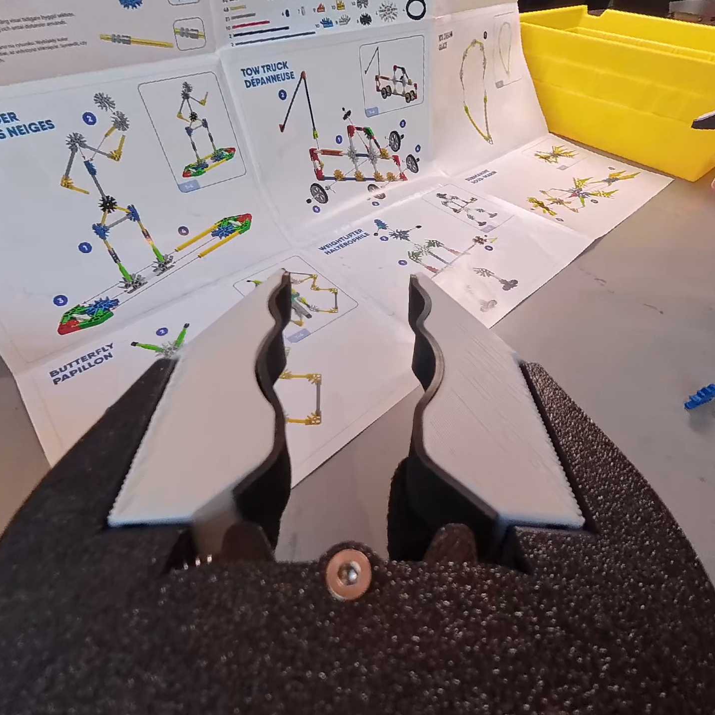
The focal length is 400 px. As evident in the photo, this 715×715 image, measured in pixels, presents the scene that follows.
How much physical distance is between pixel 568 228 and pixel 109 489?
1.218 ft

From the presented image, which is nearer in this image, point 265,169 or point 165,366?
point 165,366

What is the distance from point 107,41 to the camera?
0.209 meters

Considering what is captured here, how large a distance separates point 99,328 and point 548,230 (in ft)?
1.117

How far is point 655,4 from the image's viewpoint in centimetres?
264.3

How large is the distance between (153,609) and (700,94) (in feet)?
1.752

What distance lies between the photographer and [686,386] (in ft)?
0.767

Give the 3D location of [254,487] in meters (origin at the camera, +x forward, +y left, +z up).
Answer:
(0.070, 0.017, -0.021)

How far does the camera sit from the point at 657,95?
0.377 metres

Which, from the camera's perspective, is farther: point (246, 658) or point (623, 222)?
point (623, 222)

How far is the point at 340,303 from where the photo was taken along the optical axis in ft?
0.869

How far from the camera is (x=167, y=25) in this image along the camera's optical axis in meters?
0.220

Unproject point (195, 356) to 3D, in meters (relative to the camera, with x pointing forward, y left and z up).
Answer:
(0.095, 0.039, 0.001)

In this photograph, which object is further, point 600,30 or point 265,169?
point 600,30

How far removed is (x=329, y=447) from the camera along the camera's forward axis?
0.199m

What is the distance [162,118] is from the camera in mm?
244

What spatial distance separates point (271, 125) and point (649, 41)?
555 millimetres

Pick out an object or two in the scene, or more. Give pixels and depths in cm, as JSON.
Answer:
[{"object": "large folded instruction sheet", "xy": [343, 177], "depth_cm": 33.5}]
